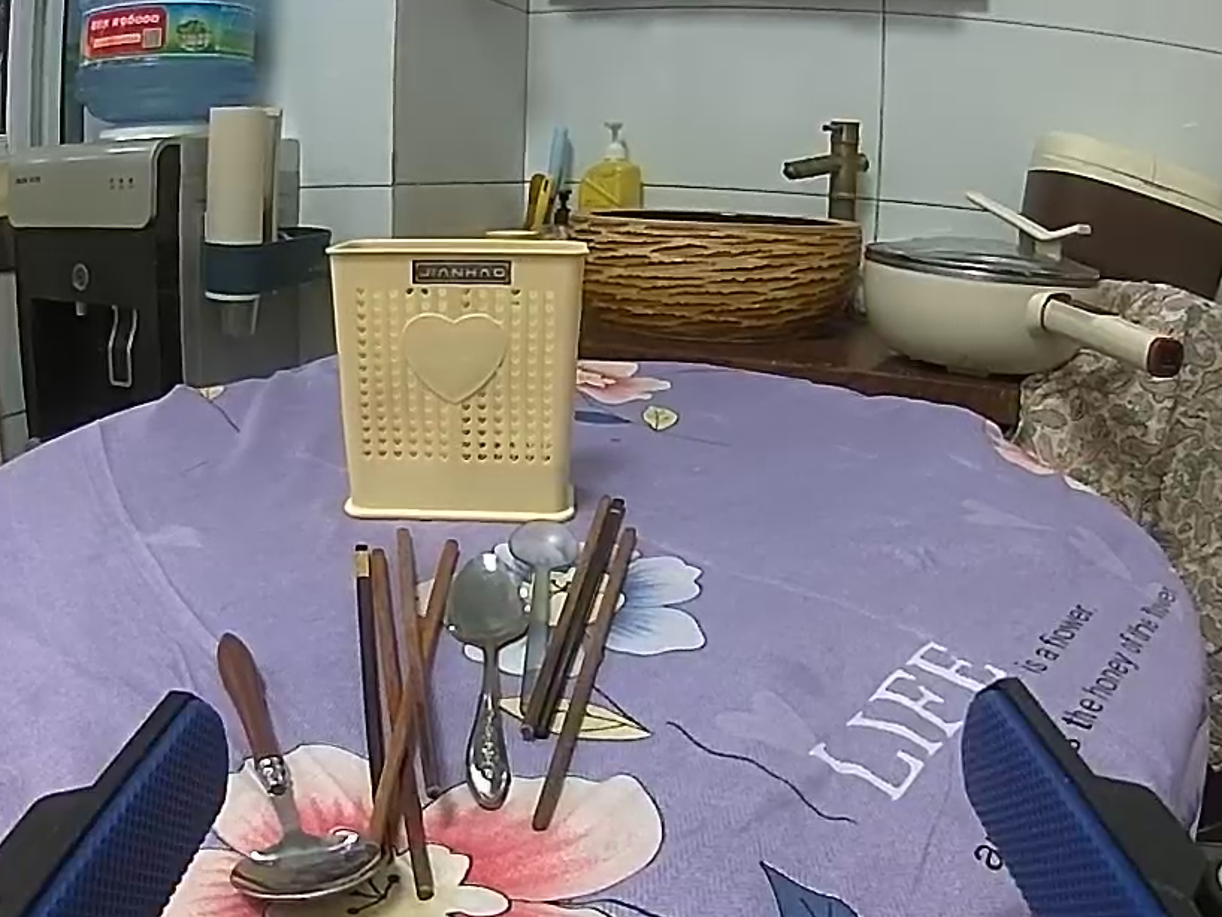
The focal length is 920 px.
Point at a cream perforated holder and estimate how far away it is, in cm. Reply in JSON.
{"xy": [453, 336], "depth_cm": 49.4}
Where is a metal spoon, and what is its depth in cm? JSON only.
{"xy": [487, 599], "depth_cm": 39.8}
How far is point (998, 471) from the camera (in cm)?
59.0
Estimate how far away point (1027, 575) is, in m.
0.433
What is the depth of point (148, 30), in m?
0.984
